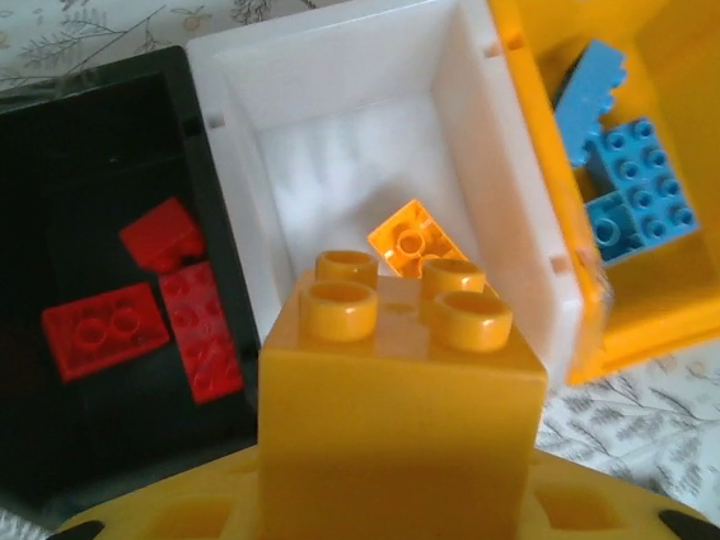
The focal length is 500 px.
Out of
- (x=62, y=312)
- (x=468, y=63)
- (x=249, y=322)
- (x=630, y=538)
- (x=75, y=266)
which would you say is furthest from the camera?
(x=75, y=266)

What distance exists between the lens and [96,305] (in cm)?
24.0

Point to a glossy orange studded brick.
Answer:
(403, 394)

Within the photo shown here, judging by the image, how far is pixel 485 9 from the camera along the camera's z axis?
0.647 feet

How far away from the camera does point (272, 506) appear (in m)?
0.06

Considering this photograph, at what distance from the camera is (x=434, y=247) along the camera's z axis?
0.24m

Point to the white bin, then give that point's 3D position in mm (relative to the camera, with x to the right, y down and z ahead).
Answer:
[340,152], at (-11, -64, 270)

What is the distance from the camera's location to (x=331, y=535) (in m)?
0.06

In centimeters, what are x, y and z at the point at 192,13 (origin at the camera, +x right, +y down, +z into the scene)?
(-9.4, -14.4, 28.1)

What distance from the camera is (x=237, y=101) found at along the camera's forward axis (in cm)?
21.5

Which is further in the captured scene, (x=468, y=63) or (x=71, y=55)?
(x=71, y=55)

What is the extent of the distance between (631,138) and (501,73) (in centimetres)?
9.9

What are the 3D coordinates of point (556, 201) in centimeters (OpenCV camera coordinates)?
(7.5, -2.6, 18.8)

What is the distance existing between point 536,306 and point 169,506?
171 millimetres

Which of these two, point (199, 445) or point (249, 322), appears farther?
point (199, 445)

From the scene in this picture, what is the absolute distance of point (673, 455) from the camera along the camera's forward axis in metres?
0.25

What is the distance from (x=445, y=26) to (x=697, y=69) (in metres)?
0.14

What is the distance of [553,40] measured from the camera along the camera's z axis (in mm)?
256

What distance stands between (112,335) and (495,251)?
0.19 meters
